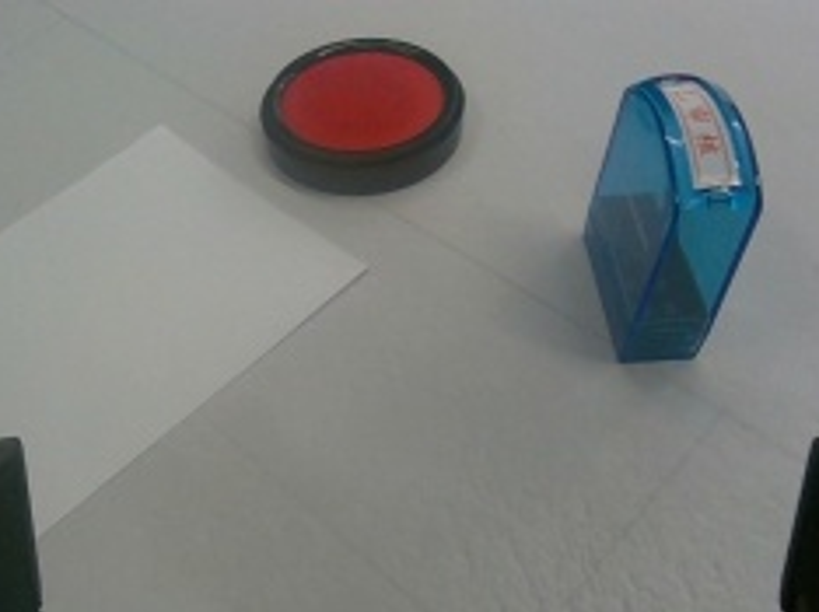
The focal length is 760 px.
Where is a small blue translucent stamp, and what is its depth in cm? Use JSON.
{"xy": [666, 218], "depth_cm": 16.9}
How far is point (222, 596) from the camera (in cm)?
18.2
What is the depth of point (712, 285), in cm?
18.1
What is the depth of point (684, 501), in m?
0.184
